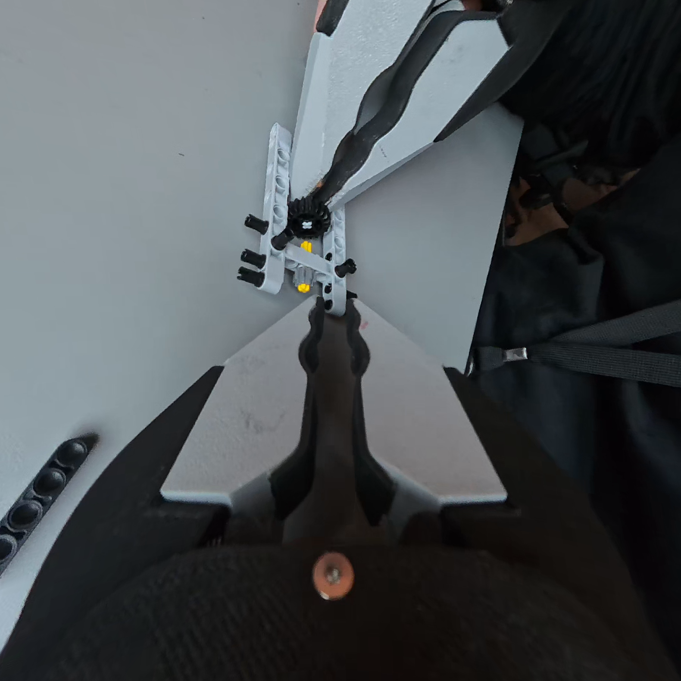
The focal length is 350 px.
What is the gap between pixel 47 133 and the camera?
114mm

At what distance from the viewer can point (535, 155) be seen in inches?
41.44

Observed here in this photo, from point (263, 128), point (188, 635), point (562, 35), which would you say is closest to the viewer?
point (188, 635)

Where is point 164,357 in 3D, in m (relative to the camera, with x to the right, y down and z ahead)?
(-0.061, 0.005, 0.120)

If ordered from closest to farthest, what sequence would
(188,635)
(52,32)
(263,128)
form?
(188,635), (52,32), (263,128)

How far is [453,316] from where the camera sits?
21.6 centimetres

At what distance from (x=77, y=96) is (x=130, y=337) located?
90mm

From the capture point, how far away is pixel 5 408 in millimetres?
95

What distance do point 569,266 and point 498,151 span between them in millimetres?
133

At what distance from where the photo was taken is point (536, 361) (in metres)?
0.226

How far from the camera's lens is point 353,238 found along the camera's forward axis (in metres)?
0.184

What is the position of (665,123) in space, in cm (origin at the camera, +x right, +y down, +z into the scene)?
(27.9, -18.8, 29.6)

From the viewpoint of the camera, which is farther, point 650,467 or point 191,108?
point 650,467

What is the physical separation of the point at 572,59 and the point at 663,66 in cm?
7.3

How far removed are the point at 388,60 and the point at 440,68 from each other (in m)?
0.022

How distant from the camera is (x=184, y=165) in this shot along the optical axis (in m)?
0.139

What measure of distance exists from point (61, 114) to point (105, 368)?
91mm

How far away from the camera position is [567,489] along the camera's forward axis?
6.7cm

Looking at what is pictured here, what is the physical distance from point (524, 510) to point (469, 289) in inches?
7.47

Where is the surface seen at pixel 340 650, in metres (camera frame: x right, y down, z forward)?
(0.000, 0.038, 0.044)

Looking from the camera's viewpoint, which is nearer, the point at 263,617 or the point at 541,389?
the point at 263,617

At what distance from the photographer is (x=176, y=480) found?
0.067 m

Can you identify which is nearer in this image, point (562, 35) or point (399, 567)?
point (399, 567)
